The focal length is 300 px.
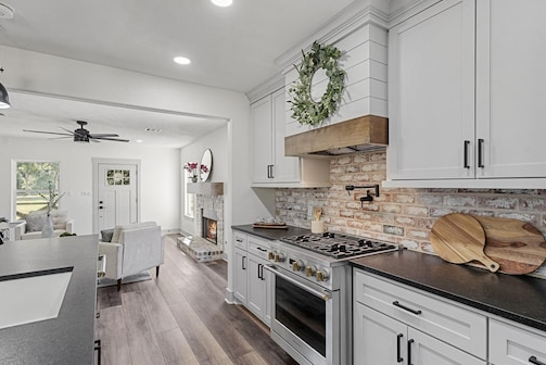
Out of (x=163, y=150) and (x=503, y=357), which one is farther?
(x=163, y=150)

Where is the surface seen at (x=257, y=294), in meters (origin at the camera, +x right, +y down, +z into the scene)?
(-0.15, 1.12, 3.00)

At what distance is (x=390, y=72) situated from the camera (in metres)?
1.95

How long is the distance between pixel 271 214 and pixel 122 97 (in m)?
2.06

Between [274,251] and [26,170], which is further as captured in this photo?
[26,170]

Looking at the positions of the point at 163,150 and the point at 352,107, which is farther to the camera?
the point at 163,150

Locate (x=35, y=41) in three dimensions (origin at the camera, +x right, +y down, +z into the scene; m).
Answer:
(-1.84, -1.09, 2.43)

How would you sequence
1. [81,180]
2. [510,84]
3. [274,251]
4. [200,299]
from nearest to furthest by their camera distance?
1. [510,84]
2. [274,251]
3. [200,299]
4. [81,180]

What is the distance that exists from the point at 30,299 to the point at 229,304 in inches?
89.3

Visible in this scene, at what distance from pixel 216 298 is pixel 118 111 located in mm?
3014

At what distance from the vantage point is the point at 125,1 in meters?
1.94

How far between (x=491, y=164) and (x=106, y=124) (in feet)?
19.0

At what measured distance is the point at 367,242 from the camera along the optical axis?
91.2 inches

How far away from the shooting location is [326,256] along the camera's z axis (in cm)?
196

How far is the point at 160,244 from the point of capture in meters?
4.53

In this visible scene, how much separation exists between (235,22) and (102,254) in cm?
339

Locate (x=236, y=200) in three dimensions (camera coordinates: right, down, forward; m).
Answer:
(-0.43, 0.21, 3.56)

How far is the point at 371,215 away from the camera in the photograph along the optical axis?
246 centimetres

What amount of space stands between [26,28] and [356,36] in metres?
2.33

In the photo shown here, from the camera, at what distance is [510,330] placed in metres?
1.12

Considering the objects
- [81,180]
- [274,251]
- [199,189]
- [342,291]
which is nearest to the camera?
[342,291]

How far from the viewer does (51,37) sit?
236 centimetres

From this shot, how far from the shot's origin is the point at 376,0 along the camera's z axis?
186cm
